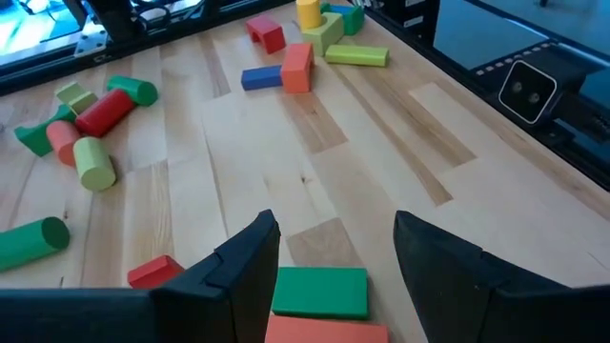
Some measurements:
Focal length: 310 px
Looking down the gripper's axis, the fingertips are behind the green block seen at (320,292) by 0.062 metres.
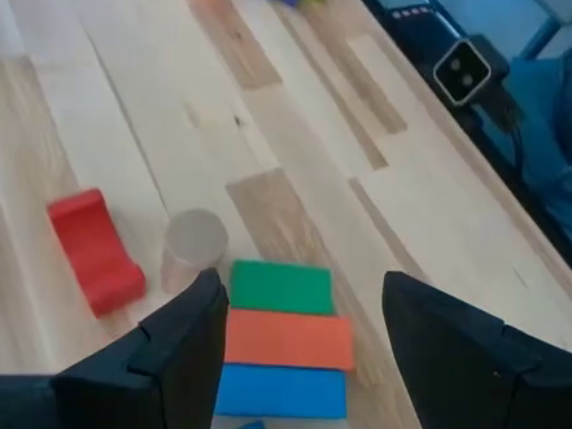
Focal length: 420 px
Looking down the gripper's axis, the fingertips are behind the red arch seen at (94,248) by 0.117 metres.
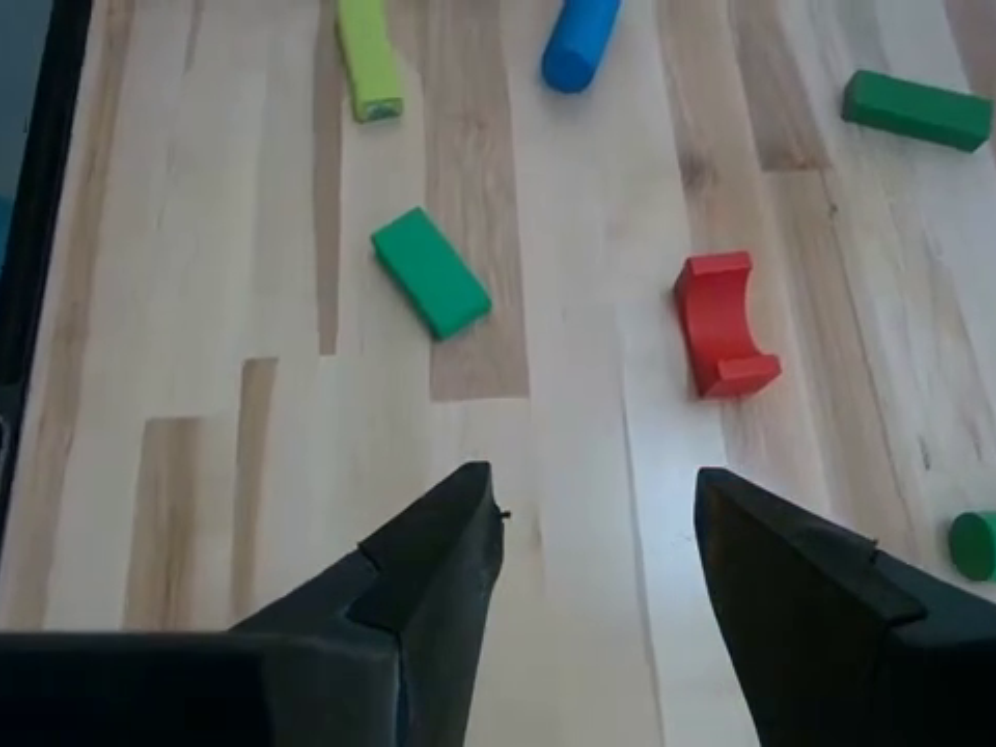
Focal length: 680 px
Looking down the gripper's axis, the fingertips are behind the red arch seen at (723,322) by 0.209 metres.
